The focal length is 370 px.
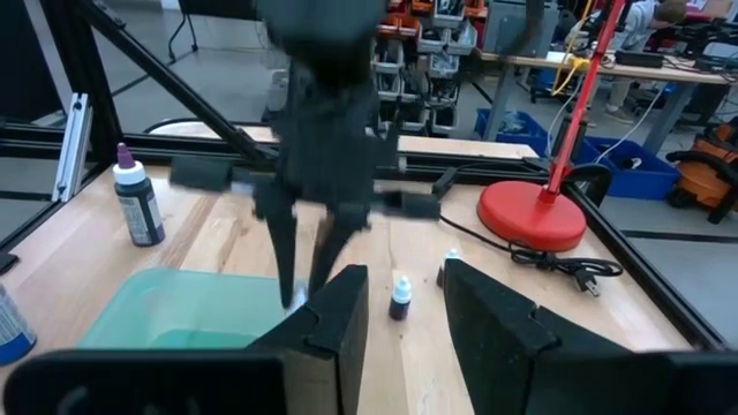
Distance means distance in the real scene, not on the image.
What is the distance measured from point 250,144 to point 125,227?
20.2cm

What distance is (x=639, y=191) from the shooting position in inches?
89.14

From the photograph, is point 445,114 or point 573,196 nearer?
point 573,196

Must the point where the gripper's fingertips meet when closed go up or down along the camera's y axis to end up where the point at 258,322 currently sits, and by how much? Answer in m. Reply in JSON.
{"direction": "down", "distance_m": 0.082}

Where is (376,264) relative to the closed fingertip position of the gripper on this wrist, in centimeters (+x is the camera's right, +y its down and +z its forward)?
(-0.4, 4.5, 32.4)

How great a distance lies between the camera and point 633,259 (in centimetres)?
45.3

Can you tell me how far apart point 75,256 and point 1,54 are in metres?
2.74

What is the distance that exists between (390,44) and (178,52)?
294.3cm

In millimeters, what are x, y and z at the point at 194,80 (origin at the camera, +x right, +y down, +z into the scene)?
(-1533, -1129, 3225)

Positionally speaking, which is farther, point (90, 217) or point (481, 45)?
point (481, 45)

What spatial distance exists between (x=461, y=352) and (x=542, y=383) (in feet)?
0.11

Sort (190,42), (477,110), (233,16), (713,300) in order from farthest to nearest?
(190,42) > (233,16) > (477,110) > (713,300)

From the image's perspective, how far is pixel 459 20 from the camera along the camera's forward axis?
182.1 cm

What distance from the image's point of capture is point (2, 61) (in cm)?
219.3

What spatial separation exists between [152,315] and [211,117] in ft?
1.02

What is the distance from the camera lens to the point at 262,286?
12.31 inches

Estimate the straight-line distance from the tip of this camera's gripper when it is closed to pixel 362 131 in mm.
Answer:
121

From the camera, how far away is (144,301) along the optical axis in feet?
1.00

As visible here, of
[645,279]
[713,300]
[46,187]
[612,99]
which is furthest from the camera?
[612,99]

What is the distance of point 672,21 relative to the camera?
260.0 cm

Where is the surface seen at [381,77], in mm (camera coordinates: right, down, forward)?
(59, -735, 2074)

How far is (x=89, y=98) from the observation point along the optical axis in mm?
507

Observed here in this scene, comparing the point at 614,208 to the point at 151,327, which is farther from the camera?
the point at 614,208

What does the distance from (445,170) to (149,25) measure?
185.10 inches

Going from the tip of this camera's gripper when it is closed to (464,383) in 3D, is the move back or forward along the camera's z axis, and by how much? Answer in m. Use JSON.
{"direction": "forward", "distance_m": 0.209}

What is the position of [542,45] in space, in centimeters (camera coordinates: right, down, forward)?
(87.9, -83.9, 189.0)

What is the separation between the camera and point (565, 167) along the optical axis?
19.12 inches
